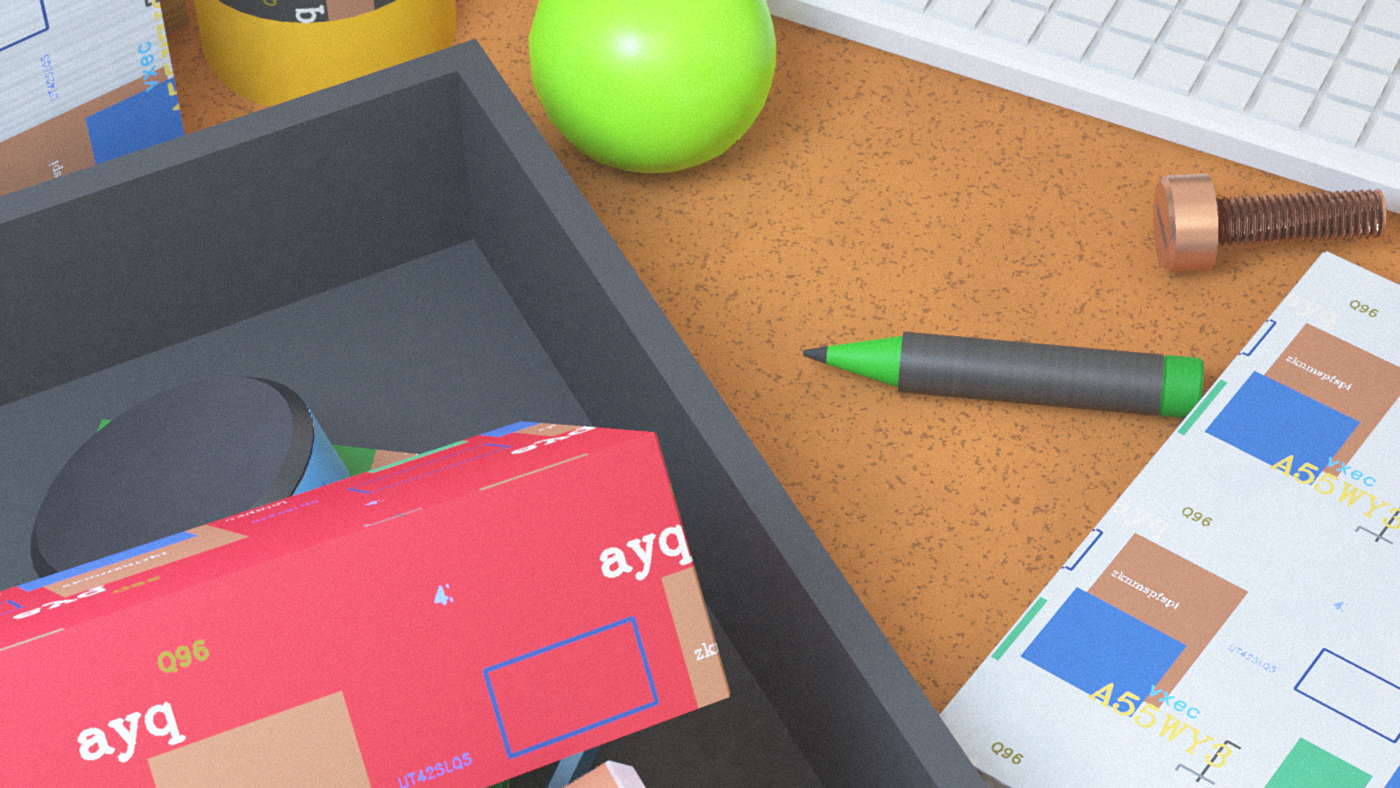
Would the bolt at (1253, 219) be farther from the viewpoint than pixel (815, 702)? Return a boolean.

true

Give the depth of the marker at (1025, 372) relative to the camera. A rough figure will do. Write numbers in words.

ninety centimetres

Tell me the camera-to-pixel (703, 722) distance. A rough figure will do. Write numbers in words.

eighty-three centimetres

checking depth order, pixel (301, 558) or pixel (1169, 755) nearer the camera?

pixel (301, 558)

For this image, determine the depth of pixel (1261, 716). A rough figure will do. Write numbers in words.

eighty-one centimetres

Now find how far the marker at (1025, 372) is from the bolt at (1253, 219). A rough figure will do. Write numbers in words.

ten centimetres

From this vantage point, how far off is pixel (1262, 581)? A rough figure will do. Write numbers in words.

eighty-four centimetres

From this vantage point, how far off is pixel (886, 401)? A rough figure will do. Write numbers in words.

ninety-one centimetres

